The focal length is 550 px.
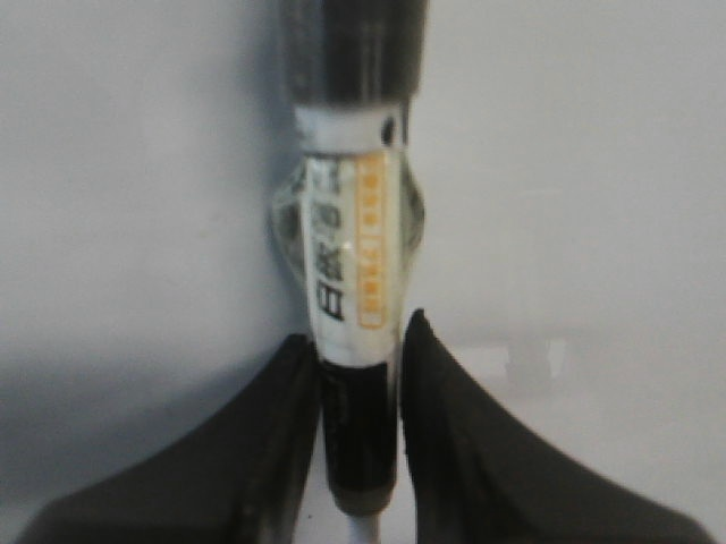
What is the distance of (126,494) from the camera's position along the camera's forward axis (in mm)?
62

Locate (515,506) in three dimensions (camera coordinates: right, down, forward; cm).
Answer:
(1.7, 2.9, 6.3)

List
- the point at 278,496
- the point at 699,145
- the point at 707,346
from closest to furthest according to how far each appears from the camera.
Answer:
the point at 278,496 → the point at 699,145 → the point at 707,346

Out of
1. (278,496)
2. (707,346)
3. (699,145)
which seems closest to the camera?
(278,496)

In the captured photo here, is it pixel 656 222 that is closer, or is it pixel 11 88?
pixel 11 88

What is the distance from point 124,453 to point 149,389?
0.067ft

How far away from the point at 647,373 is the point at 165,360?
5.14 inches

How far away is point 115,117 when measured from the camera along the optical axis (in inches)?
4.26

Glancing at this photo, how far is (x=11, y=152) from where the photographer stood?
108mm

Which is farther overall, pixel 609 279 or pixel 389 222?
pixel 609 279

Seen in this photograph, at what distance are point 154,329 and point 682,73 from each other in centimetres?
13.2

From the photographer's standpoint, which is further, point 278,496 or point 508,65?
point 508,65

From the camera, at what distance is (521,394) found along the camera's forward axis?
15.1cm

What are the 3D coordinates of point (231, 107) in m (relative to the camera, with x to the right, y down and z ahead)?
(-0.026, -0.028, 0.110)

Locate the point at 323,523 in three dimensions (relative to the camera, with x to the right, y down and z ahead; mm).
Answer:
(-11, 75, 151)

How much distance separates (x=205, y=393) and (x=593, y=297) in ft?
0.327

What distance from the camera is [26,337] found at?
0.125 metres

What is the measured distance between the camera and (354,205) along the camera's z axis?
103mm

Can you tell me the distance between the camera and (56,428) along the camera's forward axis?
13.5 cm

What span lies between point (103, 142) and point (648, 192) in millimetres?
121

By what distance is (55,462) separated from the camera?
13.8 cm

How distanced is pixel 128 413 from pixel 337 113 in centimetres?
9.0

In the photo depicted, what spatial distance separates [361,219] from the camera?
0.104 meters
